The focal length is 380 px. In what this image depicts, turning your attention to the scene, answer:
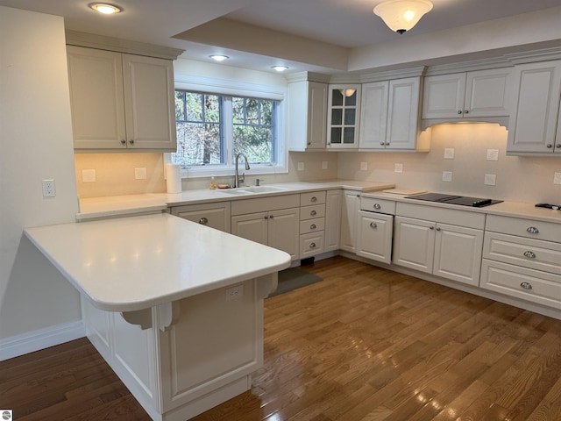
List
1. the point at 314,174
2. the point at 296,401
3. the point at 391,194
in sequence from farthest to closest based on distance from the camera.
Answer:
the point at 314,174, the point at 391,194, the point at 296,401

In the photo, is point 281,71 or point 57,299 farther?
point 281,71

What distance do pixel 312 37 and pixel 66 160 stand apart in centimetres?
249

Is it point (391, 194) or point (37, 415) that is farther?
point (391, 194)

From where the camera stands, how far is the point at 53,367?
7.80 feet

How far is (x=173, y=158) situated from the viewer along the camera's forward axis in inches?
151

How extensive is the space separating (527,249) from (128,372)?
10.0ft

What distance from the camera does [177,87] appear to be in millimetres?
3676

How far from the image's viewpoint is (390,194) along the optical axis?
4180mm

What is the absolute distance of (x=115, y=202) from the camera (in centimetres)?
304

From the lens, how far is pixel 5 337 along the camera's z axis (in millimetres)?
2482

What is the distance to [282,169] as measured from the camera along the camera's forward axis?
15.3 ft

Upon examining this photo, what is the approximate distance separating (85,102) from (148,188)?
3.24 feet

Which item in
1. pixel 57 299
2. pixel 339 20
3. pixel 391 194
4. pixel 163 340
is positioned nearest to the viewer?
pixel 163 340

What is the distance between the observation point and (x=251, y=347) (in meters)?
2.06

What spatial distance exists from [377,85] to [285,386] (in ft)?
11.0

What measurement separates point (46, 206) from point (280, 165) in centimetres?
270

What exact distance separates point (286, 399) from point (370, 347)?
0.80m

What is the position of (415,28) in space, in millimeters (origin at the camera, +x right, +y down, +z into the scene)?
(1200, -1612, 3410)

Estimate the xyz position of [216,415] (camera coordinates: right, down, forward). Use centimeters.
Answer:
(-33, 104, 196)

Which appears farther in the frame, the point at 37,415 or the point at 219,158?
the point at 219,158

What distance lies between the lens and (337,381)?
2248 mm

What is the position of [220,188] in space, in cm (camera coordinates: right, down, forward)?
(-63, -23, 404)
